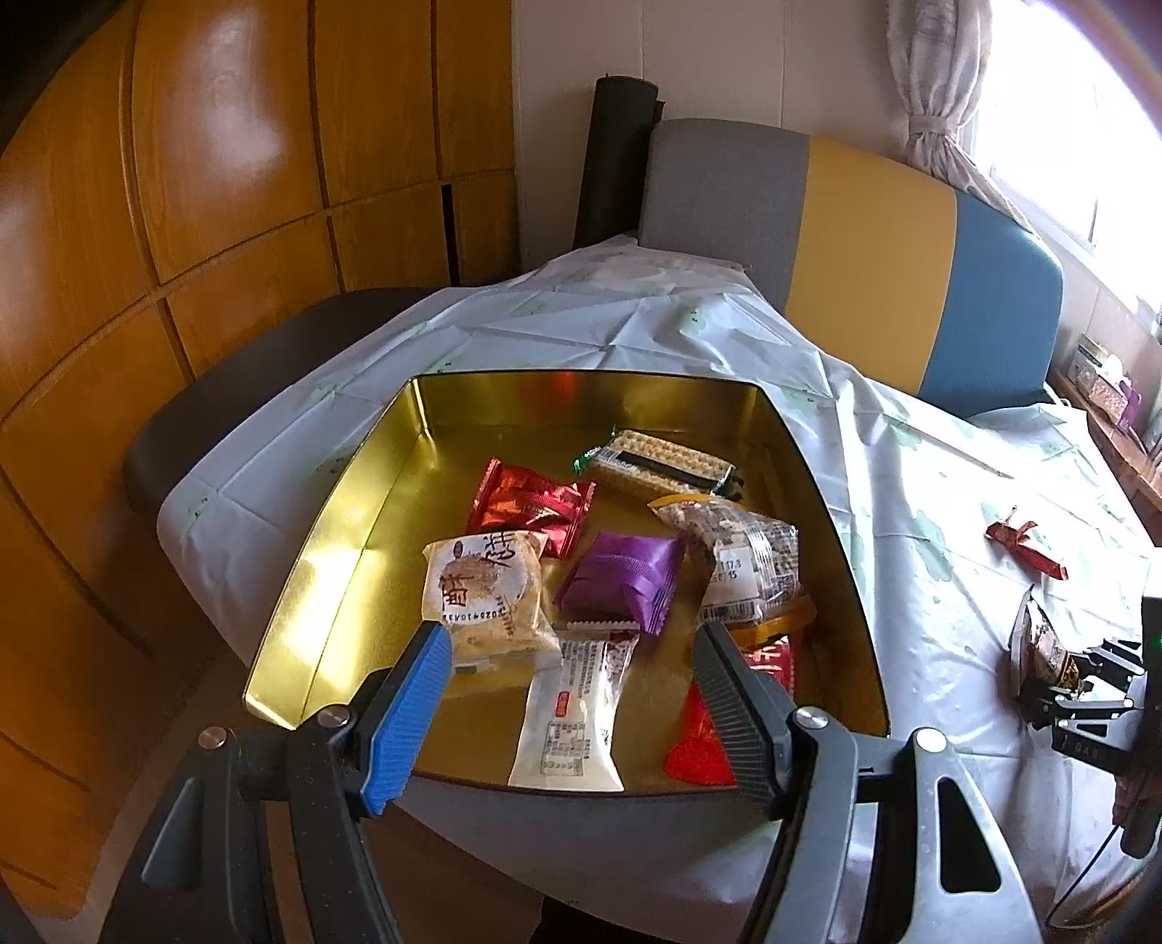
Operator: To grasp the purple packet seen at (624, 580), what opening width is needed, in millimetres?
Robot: Approx. 53 mm.
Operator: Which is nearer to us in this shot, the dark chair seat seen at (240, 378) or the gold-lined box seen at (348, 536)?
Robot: The gold-lined box.
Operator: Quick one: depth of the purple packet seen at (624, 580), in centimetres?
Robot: Approx. 20.7 cm.
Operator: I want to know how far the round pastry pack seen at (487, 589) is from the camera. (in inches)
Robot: Approx. 8.7 in.
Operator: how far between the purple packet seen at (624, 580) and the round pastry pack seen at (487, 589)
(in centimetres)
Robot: Approx. 6.8 cm.
